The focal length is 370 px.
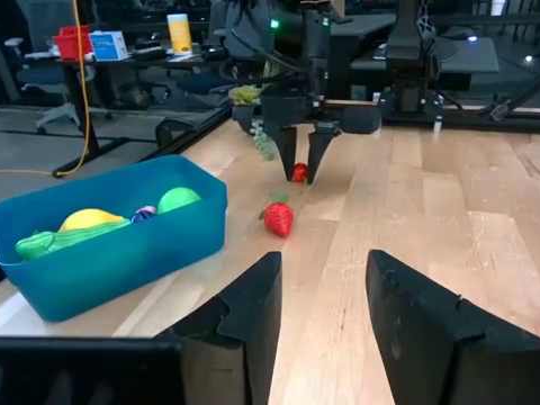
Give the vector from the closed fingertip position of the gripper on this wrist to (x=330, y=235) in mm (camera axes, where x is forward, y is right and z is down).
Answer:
(269, 48, 14)

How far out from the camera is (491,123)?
2.040 ft

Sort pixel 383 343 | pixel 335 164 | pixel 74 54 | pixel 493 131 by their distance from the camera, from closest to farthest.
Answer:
1. pixel 383 343
2. pixel 335 164
3. pixel 493 131
4. pixel 74 54

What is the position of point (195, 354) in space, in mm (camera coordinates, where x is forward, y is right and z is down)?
(40, -8, 17)

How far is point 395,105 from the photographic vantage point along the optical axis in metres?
0.671

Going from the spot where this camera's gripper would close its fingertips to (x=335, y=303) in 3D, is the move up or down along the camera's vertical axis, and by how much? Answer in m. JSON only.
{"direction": "down", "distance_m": 0.062}

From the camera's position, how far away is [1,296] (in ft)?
1.088

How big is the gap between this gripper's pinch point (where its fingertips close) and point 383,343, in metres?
0.028

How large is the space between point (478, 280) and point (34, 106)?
465.2 centimetres

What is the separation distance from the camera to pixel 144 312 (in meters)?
0.295

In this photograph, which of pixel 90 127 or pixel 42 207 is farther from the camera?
pixel 90 127

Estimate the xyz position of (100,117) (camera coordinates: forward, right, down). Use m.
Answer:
(3.751, -1.707, -0.858)

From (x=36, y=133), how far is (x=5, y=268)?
12.542ft

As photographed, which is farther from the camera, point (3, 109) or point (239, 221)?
point (3, 109)

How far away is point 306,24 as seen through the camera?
1.312 ft

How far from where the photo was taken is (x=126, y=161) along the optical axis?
275.8 centimetres

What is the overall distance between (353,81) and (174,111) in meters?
2.975

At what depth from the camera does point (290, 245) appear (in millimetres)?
366

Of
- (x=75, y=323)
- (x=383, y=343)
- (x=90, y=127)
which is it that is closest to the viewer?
(x=383, y=343)

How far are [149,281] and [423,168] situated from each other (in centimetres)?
39.2

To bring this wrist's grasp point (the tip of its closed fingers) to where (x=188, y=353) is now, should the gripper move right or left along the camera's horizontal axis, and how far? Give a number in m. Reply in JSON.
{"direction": "left", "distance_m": 0.023}

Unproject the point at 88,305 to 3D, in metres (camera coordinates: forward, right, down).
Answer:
(0.305, -0.150, 0.085)

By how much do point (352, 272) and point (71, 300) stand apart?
235mm

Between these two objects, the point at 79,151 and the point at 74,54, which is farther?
the point at 79,151

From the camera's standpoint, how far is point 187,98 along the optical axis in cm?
358.7

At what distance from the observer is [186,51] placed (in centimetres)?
216.9

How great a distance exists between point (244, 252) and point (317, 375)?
0.151 m
